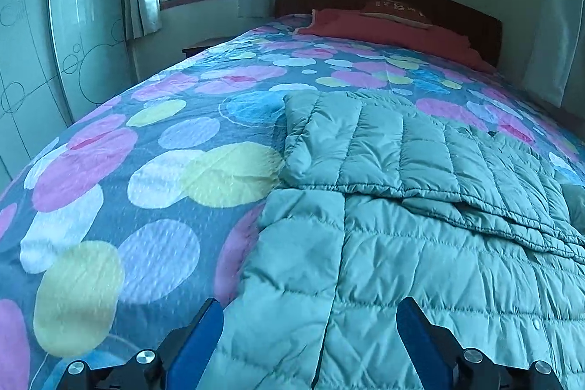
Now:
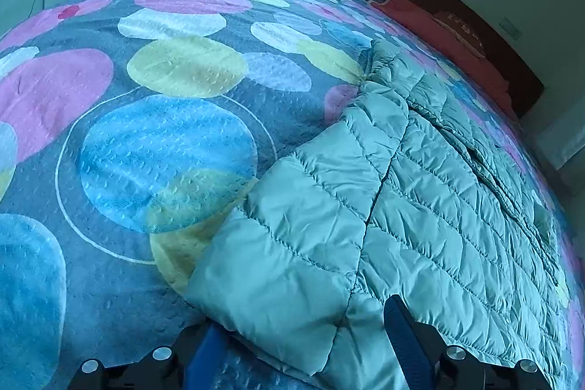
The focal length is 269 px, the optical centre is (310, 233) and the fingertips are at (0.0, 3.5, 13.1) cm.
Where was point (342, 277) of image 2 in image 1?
out of view
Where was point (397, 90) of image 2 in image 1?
[317, 180]
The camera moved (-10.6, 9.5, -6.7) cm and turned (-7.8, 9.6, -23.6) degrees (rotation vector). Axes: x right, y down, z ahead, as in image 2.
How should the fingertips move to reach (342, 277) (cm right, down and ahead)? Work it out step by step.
In image 1: out of view, so can't triangulate
Depth ~ 13.3 cm
Right of the camera = (x - centre x) * depth / focal length = (342 - 310) * 13.3 / 269 = 1.6 cm
Down from the camera = (y - centre y) * depth / focal length = (277 - 233) * 13.3 / 269 = 2.2 cm
Offset = (right, down, depth) - fingertips = (1.6, 2.2, 13.3) - (0.0, 3.5, 13.1) = (1.6, -1.3, 0.2) cm
Between the fingers? maybe
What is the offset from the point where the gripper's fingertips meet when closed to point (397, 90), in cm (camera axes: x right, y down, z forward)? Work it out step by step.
In image 1: (317, 180)
Lens distortion: too large to triangulate
Depth ~ 27.0 cm
Right of the camera ~ 10.1 cm
Down from the camera ~ -16.7 cm
Offset = (right, down, depth) - fingertips = (10.1, -16.7, 27.0) - (0.0, 3.5, 13.1) = (10.1, -20.2, 13.9) cm
Between the fingers? no
